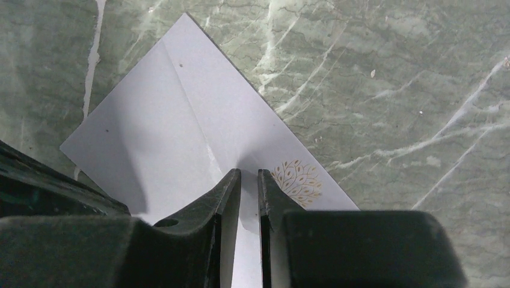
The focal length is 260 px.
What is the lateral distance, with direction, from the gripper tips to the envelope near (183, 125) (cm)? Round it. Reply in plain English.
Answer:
The sideways correction needed to align the end effector with the envelope near (183, 125) is 4 cm to the left.
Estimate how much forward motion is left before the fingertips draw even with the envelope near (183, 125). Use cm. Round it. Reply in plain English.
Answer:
Looking down the gripper's axis, the fingertips are behind the envelope near (183, 125) by 2 cm.
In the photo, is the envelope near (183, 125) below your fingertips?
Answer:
No.
